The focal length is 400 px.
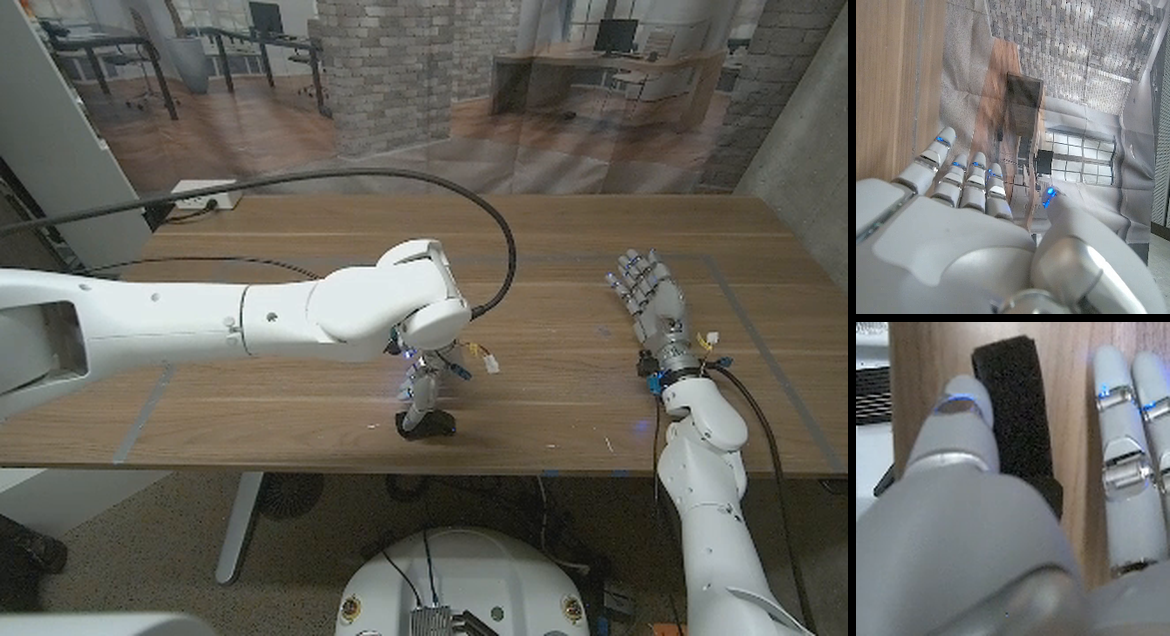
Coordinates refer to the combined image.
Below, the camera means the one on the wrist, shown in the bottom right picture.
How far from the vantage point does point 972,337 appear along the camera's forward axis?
19.4cm

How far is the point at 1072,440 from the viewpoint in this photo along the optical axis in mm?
204

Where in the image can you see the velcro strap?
(1015, 421)

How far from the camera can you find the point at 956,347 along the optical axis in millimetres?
195

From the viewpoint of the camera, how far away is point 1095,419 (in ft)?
0.662

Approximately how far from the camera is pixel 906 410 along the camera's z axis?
7.96 inches

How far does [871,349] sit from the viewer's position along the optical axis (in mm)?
717

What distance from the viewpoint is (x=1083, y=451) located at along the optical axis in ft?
0.674

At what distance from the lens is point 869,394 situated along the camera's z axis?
754mm

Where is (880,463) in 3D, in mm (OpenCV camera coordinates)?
(-234, -29, 803)

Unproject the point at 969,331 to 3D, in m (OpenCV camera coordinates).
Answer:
(-0.019, -0.065, 0.194)

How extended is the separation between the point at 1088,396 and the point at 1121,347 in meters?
0.028
